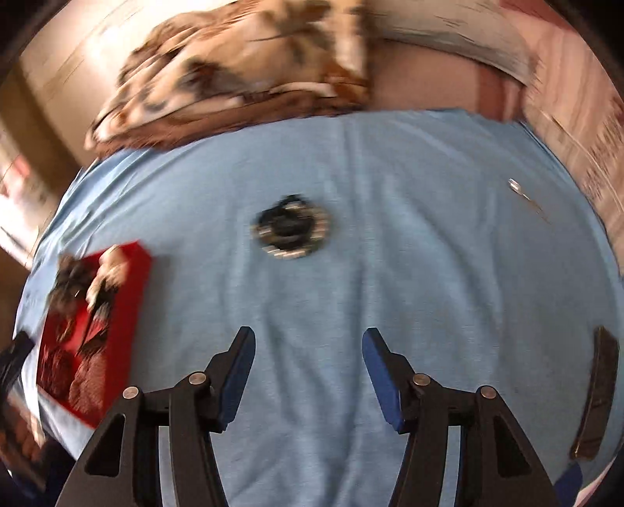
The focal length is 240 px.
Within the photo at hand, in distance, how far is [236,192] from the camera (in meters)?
0.300

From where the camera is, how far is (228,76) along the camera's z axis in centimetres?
30.3

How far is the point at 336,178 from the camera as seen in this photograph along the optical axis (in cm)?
28.2

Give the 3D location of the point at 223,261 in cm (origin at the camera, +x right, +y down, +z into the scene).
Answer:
(-9.1, -0.8, 24.7)

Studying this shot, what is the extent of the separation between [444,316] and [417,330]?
29 millimetres

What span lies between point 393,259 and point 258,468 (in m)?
0.221

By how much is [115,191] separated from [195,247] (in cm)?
36.6

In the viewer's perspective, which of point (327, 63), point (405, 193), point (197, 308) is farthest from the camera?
point (327, 63)

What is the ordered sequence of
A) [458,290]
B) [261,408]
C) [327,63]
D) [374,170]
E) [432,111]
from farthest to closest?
1. [432,111]
2. [327,63]
3. [374,170]
4. [458,290]
5. [261,408]

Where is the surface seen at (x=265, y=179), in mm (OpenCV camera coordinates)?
(-56, -119, 302)

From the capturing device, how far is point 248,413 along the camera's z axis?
0.544 feet

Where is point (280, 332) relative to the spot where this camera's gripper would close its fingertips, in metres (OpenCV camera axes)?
(-0.025, 0.018, 0.070)

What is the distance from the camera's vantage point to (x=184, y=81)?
0.981 ft

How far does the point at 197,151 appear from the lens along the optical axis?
39.5 centimetres

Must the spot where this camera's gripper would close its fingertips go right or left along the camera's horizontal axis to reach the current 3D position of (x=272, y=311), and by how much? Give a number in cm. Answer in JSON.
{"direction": "left", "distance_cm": 3.2}

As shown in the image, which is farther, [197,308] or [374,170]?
[374,170]

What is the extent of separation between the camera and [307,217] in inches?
9.43

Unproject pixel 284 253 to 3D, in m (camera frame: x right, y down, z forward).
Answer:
(-0.023, -0.015, 0.235)

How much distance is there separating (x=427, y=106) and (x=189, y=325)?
21.90 inches

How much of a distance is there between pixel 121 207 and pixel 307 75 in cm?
43.7

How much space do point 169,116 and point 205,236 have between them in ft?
1.192

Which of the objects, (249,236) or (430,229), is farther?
(249,236)

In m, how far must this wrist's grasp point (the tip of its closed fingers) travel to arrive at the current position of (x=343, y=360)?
0.068

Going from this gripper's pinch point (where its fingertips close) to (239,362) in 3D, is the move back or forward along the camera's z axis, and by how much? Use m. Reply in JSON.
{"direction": "back", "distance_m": 0.042}

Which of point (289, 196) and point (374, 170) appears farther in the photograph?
point (374, 170)

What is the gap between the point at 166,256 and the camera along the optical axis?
0.872 ft

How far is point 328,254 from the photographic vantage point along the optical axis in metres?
0.231
